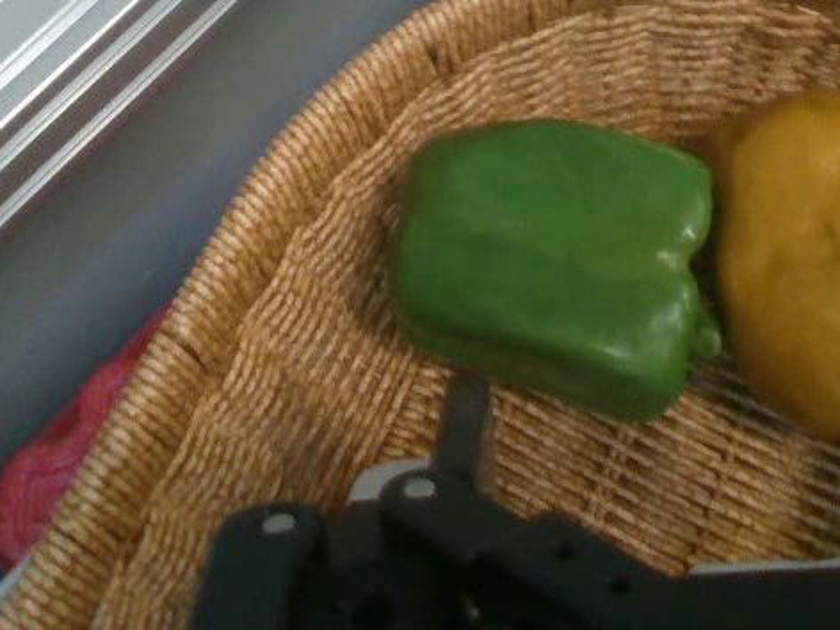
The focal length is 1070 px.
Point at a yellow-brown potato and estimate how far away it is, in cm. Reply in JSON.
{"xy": [824, 258], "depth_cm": 26.6}
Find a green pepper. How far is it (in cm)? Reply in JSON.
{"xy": [552, 258], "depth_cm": 25.4}
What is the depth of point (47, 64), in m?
0.43
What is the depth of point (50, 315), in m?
0.62
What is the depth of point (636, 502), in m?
0.29
